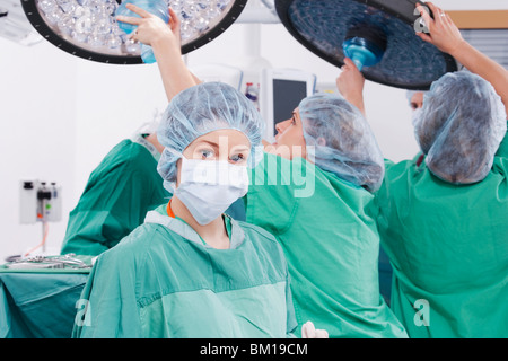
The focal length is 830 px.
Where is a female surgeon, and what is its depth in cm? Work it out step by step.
Pixel: (309, 201)
Edges: (172, 14), (395, 336)
Size in the image = sqrt((395 - 172)^2 + (336 - 14)^2) = 392 px
Actual size ≈ 83.8 cm
Distance = focal length * actual size / size in the image = 830 * 83.8 / 392 = 177.4 cm
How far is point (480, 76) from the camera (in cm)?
195.8
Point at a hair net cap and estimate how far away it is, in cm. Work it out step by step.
Pixel: (204, 121)
Edges: (158, 140), (253, 105)
Size in the image = sqrt((253 - 158)^2 + (140 - 105)^2) = 101 px
Actual size ≈ 18.7 cm
Distance = focal length * actual size / size in the image = 830 * 18.7 / 101 = 153.7 cm
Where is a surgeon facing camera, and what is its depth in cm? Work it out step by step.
Pixel: (195, 238)
Edges: (177, 335), (227, 87)
Size in the image = sqrt((227 - 177)^2 + (335 - 87)^2) = 253 px
Actual size ≈ 45.6 cm
Distance = focal length * actual size / size in the image = 830 * 45.6 / 253 = 149.6 cm
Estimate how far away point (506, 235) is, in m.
1.917
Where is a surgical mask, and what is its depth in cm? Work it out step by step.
Pixel: (210, 187)
Edges: (175, 195), (247, 176)
Size in the image = sqrt((247 - 175)^2 + (195 - 176)^2) = 74 px
Actual size ≈ 13.5 cm
Distance = focal length * actual size / size in the image = 830 * 13.5 / 74 = 151.4 cm
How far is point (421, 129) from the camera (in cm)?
200.4
